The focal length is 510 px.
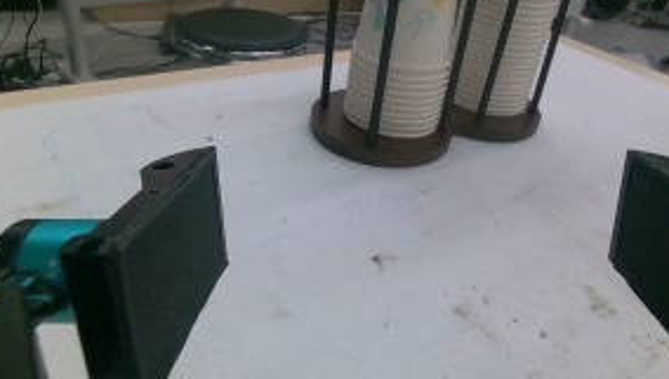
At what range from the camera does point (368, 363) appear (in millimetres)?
215

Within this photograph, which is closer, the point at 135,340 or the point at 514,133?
the point at 135,340

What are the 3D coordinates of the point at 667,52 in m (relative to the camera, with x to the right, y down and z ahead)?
(2.022, -0.828, 2.916)

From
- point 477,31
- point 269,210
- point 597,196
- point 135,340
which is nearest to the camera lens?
point 135,340

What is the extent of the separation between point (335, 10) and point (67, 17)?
1.536 m

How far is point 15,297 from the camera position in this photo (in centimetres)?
6.5

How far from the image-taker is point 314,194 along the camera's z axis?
313 millimetres

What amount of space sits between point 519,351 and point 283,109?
0.837 ft

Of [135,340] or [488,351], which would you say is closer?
[135,340]

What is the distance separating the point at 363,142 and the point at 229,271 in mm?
138

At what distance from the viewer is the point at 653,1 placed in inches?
140.42

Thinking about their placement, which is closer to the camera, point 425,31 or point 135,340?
point 135,340

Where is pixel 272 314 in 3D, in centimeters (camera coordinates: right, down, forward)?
(-2.7, 5.6, 23.4)

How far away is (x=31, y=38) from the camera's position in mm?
1981

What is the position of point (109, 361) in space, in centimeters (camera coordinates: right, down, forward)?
(-3.0, 2.3, 7.2)

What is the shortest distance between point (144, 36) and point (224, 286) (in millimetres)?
2274

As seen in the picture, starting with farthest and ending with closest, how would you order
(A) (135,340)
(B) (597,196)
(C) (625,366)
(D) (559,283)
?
1. (B) (597,196)
2. (D) (559,283)
3. (C) (625,366)
4. (A) (135,340)

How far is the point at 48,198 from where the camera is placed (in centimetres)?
28.6

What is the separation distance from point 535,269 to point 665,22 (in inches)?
155.82

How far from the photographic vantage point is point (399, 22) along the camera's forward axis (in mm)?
315

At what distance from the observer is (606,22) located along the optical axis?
133.57 inches

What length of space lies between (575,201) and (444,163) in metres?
0.093

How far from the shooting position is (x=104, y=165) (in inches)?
12.52
